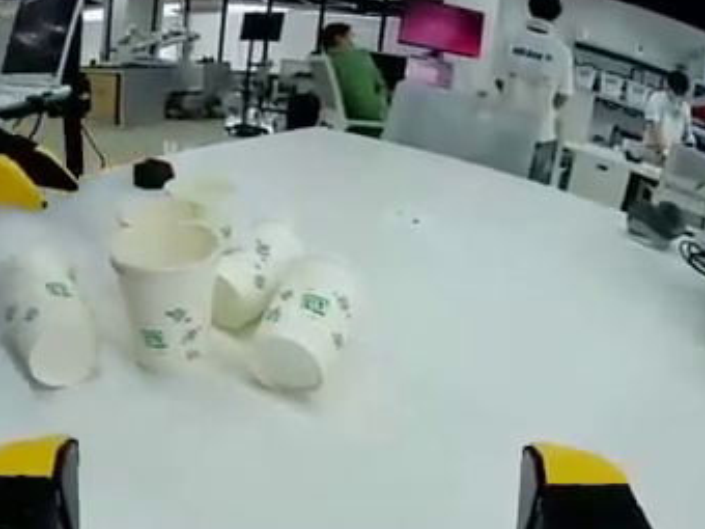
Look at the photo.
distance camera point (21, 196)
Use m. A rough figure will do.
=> 0.21
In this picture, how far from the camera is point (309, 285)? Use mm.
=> 291
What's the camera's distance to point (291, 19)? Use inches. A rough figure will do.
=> 187
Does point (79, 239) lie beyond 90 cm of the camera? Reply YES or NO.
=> NO
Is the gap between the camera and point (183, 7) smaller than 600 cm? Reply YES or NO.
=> YES
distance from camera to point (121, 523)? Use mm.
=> 166
